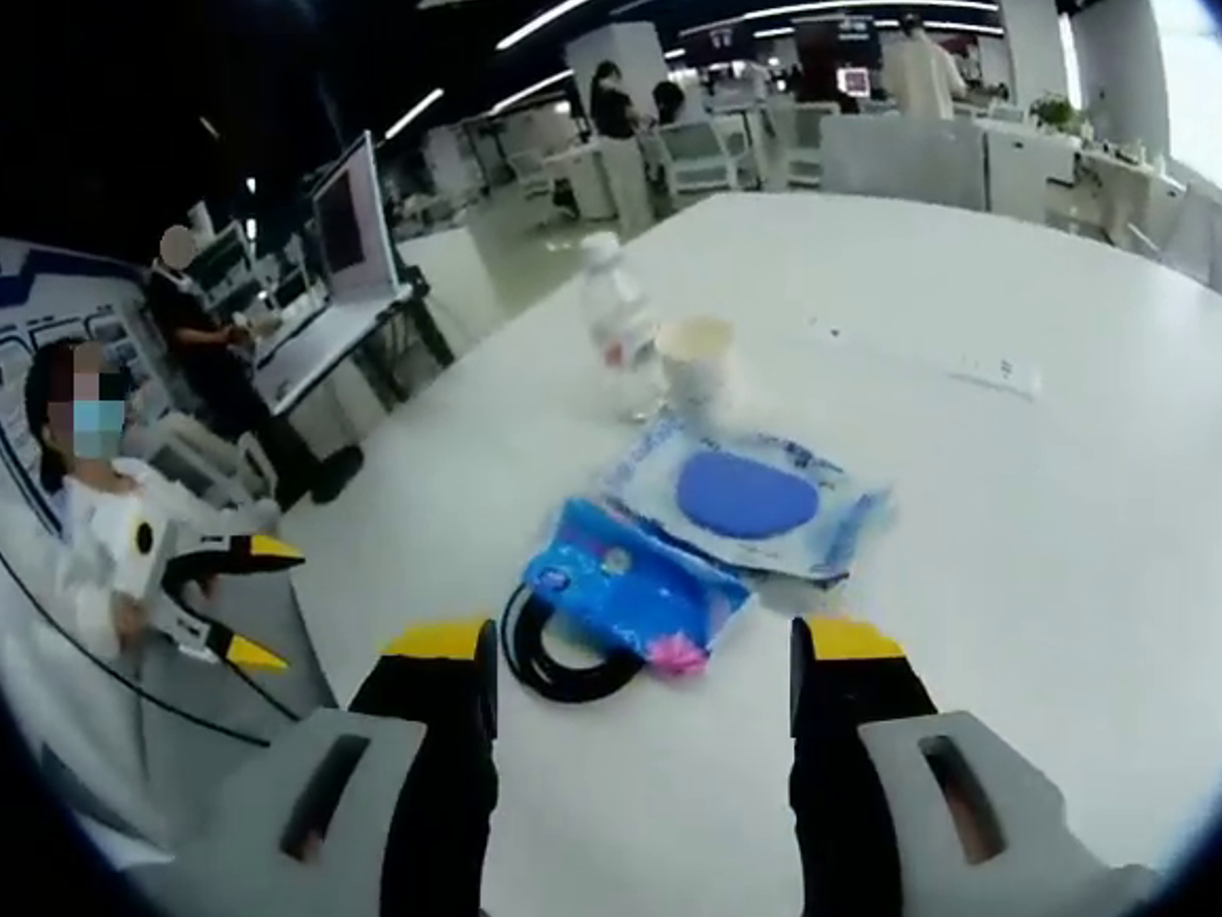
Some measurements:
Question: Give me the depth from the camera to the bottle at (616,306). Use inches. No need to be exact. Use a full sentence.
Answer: The bottle at (616,306) has a depth from the camera of 14 in.

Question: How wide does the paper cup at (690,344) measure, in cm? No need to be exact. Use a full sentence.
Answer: For the paper cup at (690,344), the width is 6 cm.

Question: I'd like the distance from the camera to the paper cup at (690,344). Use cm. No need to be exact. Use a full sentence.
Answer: From the viewpoint of this photo, the paper cup at (690,344) is 36 cm away.

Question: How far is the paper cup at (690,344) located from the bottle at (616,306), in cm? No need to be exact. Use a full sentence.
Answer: distance from the paper cup at (690,344) to the bottle at (616,306) is roughly 7 cm

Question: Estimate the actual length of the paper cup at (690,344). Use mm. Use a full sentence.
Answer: A ruler laid along the paper cup at (690,344) would read about 84 mm.

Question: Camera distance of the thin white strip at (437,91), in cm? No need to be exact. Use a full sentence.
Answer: The estimated depth of the thin white strip at (437,91) from the camera is 371 cm.

